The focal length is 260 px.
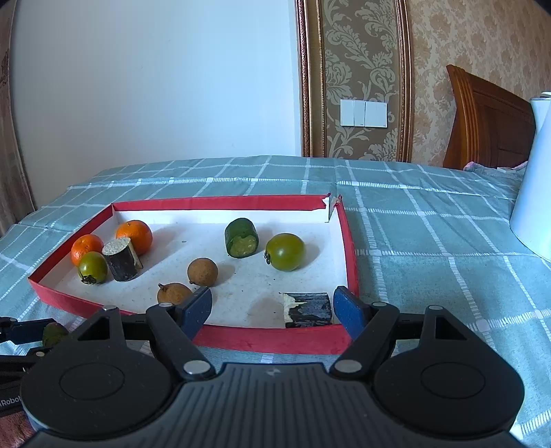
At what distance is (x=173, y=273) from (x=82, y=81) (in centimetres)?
96.6

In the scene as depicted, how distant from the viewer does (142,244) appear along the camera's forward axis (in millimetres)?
259

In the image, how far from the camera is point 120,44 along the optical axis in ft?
2.037

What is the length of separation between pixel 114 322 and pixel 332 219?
25.9 centimetres

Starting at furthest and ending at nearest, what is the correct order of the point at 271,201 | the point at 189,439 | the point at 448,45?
the point at 448,45 > the point at 271,201 > the point at 189,439

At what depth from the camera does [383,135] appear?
79.9cm

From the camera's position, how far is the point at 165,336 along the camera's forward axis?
6.8 centimetres

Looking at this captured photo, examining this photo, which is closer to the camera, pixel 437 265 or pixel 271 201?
pixel 437 265

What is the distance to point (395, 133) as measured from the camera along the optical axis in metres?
0.797

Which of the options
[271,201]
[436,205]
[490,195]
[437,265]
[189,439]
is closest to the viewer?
[189,439]

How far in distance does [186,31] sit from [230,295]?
876 millimetres

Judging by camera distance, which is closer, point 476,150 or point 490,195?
point 490,195

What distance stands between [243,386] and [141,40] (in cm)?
101.5

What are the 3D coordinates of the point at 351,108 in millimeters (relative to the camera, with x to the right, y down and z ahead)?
(255, -396, 746)

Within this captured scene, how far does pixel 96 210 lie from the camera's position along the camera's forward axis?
0.406 m

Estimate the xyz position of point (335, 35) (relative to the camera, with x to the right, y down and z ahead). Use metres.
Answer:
(0.196, -0.611, 0.624)

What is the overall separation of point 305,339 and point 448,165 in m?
1.074

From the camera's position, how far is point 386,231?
0.966 feet

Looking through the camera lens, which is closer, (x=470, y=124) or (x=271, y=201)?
(x=271, y=201)

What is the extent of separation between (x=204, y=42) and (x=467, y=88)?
1007 millimetres

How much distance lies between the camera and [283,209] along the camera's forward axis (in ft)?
1.018

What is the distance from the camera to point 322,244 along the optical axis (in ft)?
0.899

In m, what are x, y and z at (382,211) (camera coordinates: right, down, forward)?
(0.154, -0.026, 0.339)
